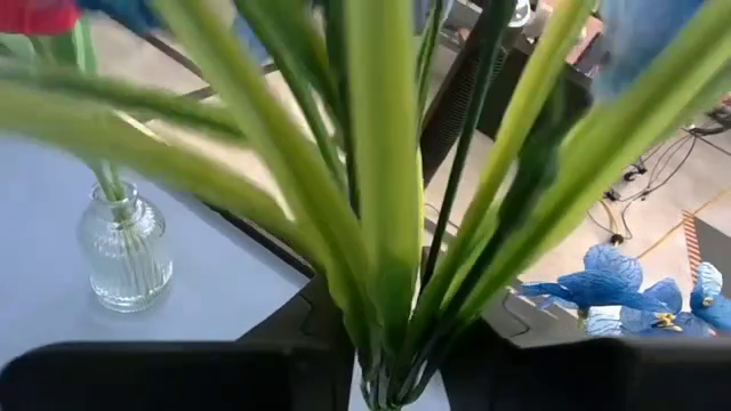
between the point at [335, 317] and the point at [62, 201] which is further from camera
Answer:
The farther one is the point at [62, 201].
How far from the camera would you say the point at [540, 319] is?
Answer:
0.066 metres or so.
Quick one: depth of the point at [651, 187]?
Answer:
Its depth is about 2.685 metres.
